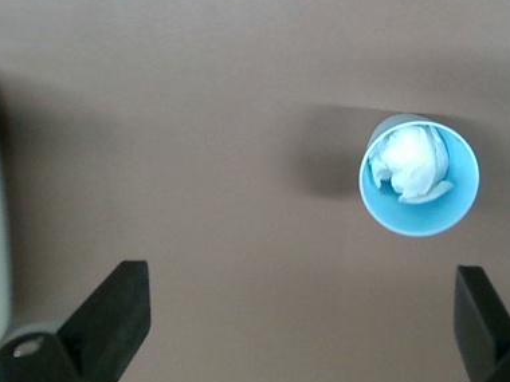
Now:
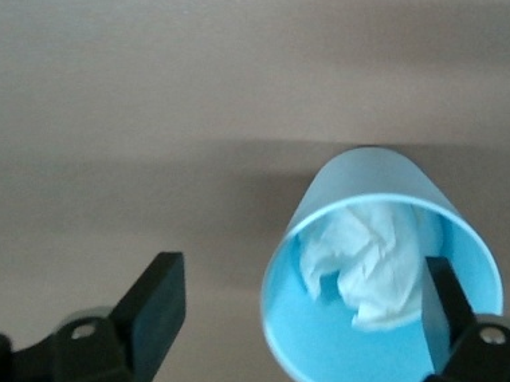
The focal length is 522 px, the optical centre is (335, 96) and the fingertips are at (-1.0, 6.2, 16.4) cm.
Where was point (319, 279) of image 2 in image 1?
[380, 180]
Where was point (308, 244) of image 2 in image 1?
[376, 158]
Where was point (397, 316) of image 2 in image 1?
[424, 196]
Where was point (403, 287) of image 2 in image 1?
[427, 182]
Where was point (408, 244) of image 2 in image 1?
[430, 161]
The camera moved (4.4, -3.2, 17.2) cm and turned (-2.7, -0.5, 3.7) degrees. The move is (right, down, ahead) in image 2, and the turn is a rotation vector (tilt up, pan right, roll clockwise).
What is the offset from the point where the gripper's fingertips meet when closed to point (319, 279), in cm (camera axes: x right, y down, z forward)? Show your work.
Match in image 1: (380, 180)
Lens distortion: small
Without the rotation = (380, 180) rotated by (2.7, 0.5, -3.7) degrees = (389, 152)
Shift in y = 152 - 279 = -127 px
Pixels from centre = 152 - 96 = 56 px
Depth = (focal length * move down - pixels from centre * move ahead) / shift = (522 * (-3.2) - 56 * 17.2) / (-127) = (-1670.4 - 963.2) / (-127) = -2633.6 / (-127) = 20.7 cm
Right of the camera = (x - centre x) * depth / focal length = (319 - 335) * 20.7 / 522 = -0.6 cm
Down from the camera = (y - centre y) * depth / focal length = (279 - 96) * 20.7 / 522 = 7.3 cm
Offset = (right, down, depth) - fingertips = (-0.6, 7.3, 20.7) - (-1.0, 6.2, 16.4) = (0.4, 1.1, 4.3) cm
Would the fingertips close on that exact spot? no
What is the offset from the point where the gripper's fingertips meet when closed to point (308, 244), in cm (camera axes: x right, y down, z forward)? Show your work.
Match in image 1: (376, 158)
Lens distortion: small
Without the rotation = (376, 158) rotated by (2.7, 0.5, -3.7) degrees = (384, 130)
Shift in y = 130 - 244 = -114 px
Pixels from centre = 130 - 96 = 34 px
Depth = (focal length * move down - pixels from centre * move ahead) / shift = (522 * (-3.2) - 34 * 17.2) / (-114) = (-1670.4 - 584.8) / (-114) = -2255.2 / (-114) = 19.8 cm
Right of the camera = (x - centre x) * depth / focal length = (308 - 335) * 19.8 / 522 = -1.0 cm
Down from the camera = (y - centre y) * depth / focal length = (244 - 96) * 19.8 / 522 = 5.6 cm
Offset = (right, down, depth) - fingertips = (-1.0, 5.6, 19.8) - (-1.0, 6.2, 16.4) = (0.0, -0.6, 3.4) cm
Would the fingertips close on that exact spot? no
